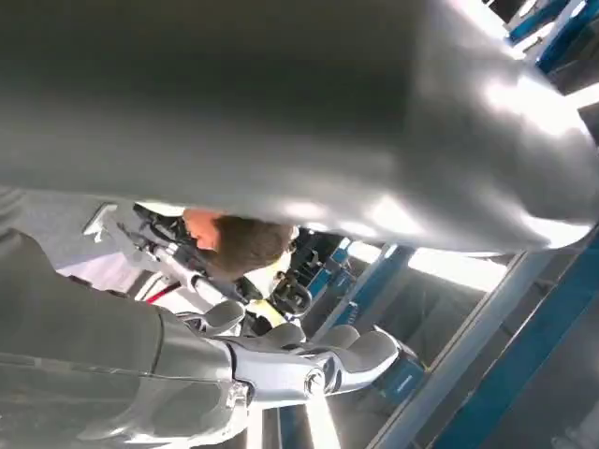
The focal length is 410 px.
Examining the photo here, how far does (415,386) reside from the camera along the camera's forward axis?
2379 millimetres

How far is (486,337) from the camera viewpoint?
93.98 inches

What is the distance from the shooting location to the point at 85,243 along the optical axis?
3.571 metres

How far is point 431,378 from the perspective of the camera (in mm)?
2375

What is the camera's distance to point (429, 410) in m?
2.371

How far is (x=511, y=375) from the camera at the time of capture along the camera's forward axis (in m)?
2.166

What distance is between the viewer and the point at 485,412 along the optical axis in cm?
215.4

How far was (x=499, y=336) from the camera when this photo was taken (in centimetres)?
238.2

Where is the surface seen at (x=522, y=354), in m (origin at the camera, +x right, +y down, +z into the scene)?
(1.191, 0.699, 2.176)

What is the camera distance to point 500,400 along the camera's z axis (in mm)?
2150
